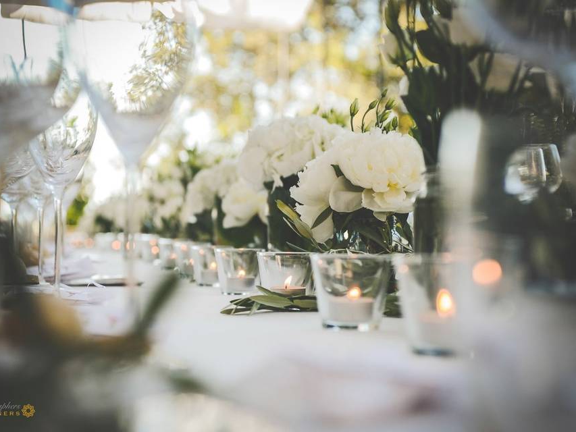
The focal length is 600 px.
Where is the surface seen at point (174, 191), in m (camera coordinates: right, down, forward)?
(-0.55, -0.12, 2.90)

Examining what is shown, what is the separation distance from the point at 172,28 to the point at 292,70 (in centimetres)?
982

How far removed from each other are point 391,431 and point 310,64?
32.9 ft

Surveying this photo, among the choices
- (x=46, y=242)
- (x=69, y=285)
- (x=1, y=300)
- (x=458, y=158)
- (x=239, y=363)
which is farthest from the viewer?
(x=46, y=242)

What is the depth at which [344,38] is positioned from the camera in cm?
986

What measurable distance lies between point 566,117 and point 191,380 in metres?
0.82

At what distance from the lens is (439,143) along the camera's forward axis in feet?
2.25

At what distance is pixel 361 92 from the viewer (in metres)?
9.82

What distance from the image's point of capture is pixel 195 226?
217cm

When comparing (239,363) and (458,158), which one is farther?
(458,158)

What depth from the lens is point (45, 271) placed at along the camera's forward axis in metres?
1.39

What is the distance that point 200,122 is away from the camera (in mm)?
9862

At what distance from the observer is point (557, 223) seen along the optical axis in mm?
538

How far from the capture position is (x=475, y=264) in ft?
1.37

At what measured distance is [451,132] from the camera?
1.97 ft

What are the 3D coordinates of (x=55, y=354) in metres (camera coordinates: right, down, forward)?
(-0.11, 0.06, 0.27)

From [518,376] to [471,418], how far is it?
3 centimetres

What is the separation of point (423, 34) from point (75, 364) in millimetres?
542

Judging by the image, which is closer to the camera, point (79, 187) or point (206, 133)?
point (79, 187)

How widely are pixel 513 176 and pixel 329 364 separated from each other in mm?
438

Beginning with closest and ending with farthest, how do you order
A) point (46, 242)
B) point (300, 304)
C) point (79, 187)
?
point (300, 304) → point (79, 187) → point (46, 242)

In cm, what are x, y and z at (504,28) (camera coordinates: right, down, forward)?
(18, -15, 49)

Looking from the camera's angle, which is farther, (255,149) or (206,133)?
(206,133)
